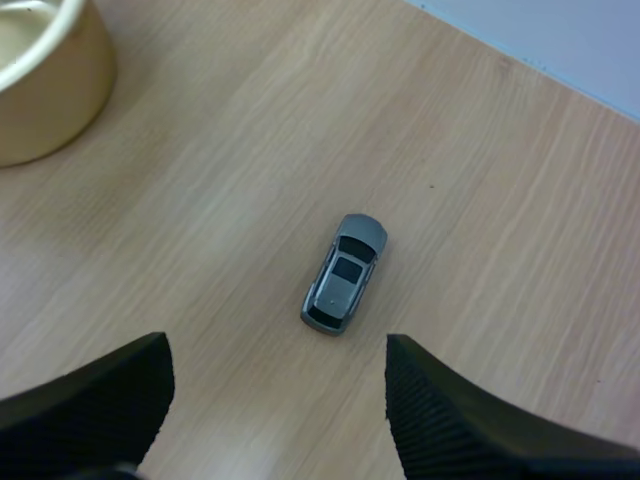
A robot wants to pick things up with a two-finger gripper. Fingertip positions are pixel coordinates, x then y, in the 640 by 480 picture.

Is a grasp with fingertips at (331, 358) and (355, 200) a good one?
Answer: Yes

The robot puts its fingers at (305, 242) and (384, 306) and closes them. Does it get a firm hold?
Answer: Yes

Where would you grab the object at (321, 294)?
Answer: [[305, 256], [385, 293]]

